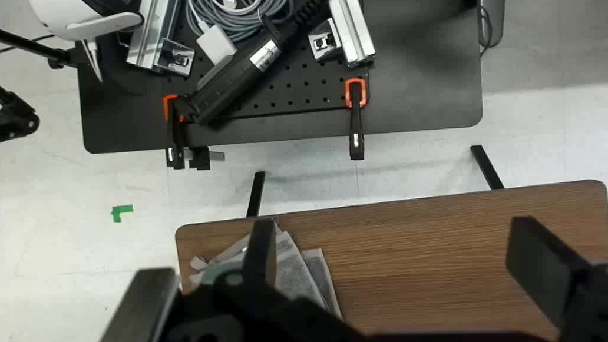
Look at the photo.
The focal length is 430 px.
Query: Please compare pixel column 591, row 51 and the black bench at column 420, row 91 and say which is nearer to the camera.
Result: the black bench at column 420, row 91
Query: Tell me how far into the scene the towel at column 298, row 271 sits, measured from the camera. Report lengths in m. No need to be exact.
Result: 0.62 m
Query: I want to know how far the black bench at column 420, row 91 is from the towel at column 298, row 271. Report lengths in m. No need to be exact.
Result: 0.31 m
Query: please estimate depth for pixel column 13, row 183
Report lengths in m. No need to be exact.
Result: 1.54 m
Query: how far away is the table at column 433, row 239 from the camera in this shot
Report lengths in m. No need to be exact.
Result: 0.61 m
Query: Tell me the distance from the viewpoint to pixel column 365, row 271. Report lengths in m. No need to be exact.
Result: 0.62 m
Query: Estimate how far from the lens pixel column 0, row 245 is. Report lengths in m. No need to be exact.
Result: 1.56 m
